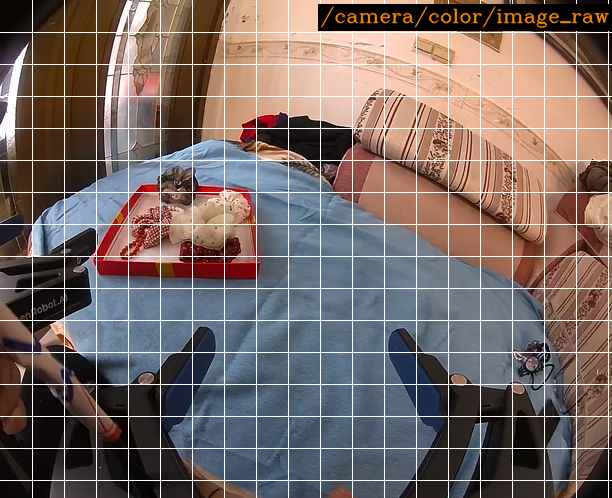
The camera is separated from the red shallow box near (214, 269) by 31.3 centimetres.
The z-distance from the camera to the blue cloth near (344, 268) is 42.5 centimetres.
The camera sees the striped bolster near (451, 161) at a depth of 54.3 centimetres.
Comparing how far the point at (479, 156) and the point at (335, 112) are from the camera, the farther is the point at (335, 112).
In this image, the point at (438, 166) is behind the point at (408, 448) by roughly 35.9 centimetres.
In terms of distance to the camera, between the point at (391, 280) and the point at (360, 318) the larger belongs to the point at (391, 280).
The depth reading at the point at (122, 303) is 24.4 centimetres.
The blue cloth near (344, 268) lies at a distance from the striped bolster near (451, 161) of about 49.5 centimetres.
